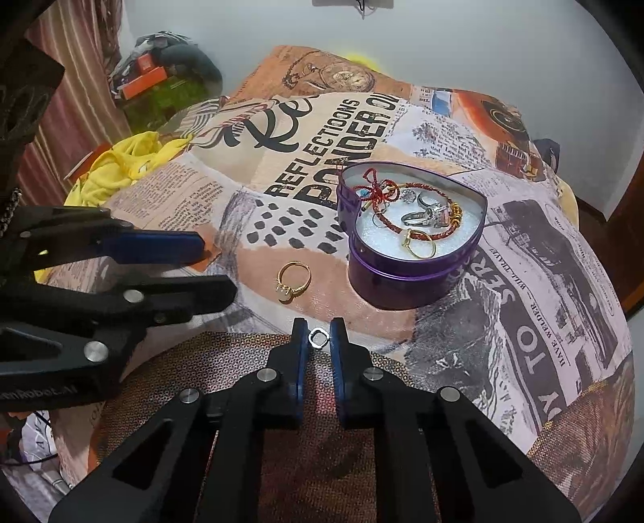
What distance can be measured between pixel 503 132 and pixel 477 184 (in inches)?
17.14

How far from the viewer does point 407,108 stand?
27.6 cm

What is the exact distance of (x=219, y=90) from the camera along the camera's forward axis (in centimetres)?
132.6

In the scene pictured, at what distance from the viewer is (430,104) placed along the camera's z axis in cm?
48.9

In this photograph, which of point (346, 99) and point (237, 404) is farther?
point (346, 99)

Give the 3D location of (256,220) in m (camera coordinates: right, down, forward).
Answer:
(-0.043, -0.034, 0.178)

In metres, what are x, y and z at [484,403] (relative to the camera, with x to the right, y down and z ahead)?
(0.080, 0.065, 0.084)

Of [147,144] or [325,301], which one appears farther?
[147,144]

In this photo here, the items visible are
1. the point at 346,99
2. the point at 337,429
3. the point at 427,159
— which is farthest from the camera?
the point at 346,99

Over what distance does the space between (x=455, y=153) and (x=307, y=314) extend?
26.0cm

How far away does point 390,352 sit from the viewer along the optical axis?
0.367 feet

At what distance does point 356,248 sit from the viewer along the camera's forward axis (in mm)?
119

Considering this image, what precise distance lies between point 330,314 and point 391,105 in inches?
12.29

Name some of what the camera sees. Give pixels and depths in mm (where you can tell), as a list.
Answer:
- purple heart-shaped tin (407, 278): 106 mm
- small silver square-shaped ring (318, 337)

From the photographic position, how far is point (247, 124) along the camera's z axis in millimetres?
256

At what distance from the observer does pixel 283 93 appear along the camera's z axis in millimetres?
440

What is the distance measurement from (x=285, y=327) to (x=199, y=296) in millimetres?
48

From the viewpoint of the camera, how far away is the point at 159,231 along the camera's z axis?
0.114m
